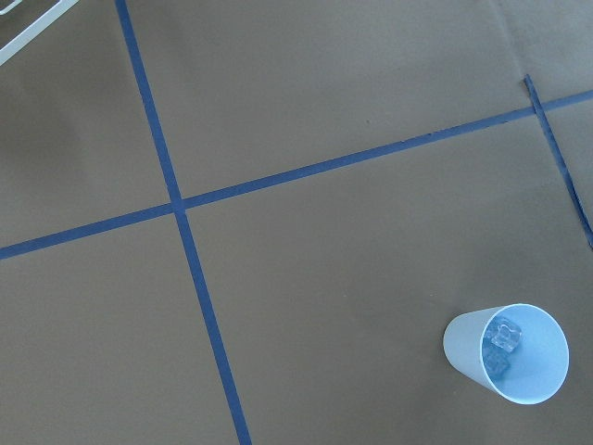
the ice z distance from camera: 387 mm
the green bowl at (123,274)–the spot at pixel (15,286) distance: Green bowl not visible
